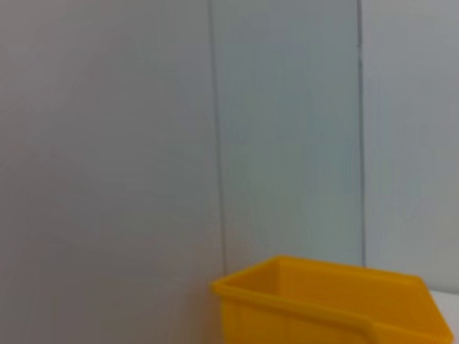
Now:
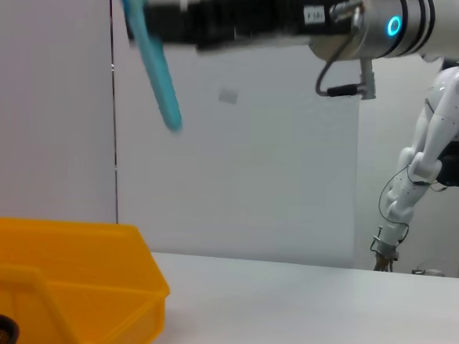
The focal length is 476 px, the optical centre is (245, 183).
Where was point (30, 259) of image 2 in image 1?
[324, 295]
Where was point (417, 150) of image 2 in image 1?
out of view
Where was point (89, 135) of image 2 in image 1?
[344, 177]
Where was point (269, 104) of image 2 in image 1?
out of view
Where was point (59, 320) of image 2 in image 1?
out of view
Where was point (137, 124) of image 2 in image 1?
[384, 165]
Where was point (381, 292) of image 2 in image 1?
out of view
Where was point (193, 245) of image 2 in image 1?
[441, 281]
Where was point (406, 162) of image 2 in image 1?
out of view
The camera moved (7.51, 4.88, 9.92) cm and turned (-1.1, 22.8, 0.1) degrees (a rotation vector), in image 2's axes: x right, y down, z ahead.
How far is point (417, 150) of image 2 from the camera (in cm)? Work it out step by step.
Same point in image 1: out of view, so can't triangulate
Depth by eye ≈ 199.6 cm
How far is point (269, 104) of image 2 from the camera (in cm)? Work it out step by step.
Same point in image 1: out of view, so can't triangulate
Depth by eye ≈ 75.1 cm
